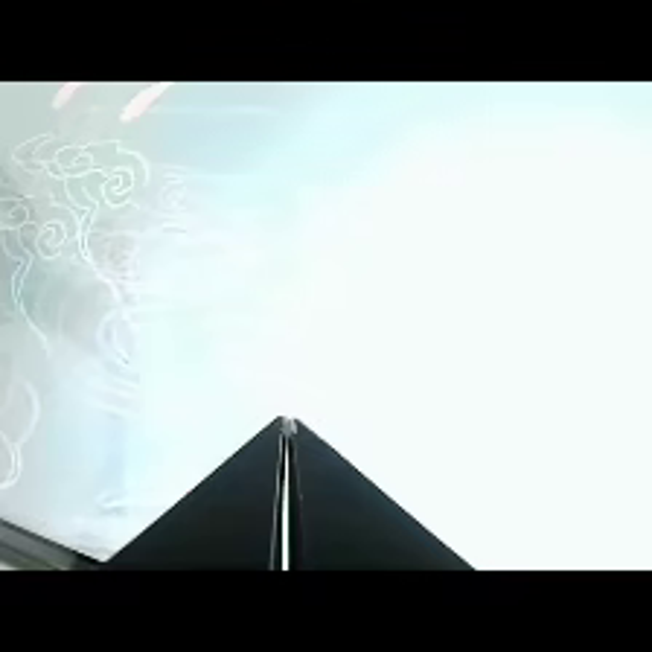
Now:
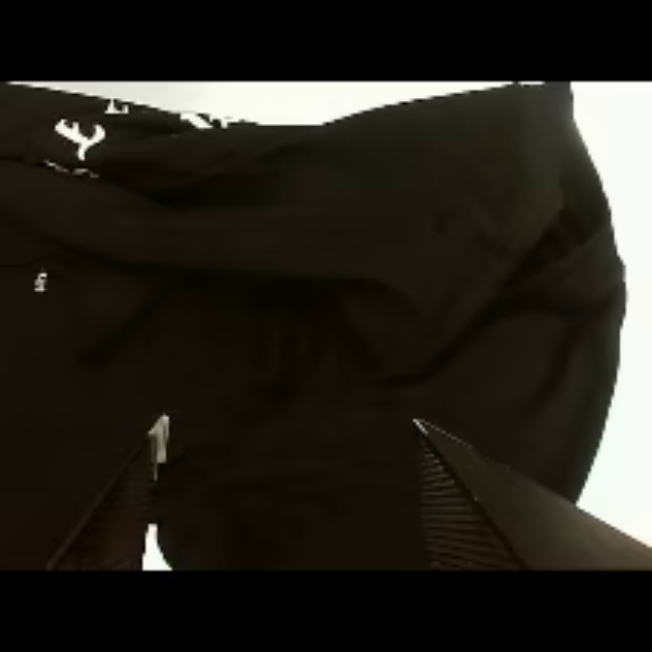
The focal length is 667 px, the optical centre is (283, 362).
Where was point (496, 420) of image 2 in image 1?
out of view
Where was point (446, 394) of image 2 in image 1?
out of view
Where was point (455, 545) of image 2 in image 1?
on the gripper
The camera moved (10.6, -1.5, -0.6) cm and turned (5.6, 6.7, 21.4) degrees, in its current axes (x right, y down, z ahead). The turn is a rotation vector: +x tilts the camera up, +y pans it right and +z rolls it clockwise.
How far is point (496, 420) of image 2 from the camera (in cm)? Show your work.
In image 1: out of view, so can't triangulate
Depth by eye ≈ 39.3 cm
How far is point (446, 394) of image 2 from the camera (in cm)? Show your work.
In image 1: out of view, so can't triangulate
Depth by eye ≈ 39.7 cm
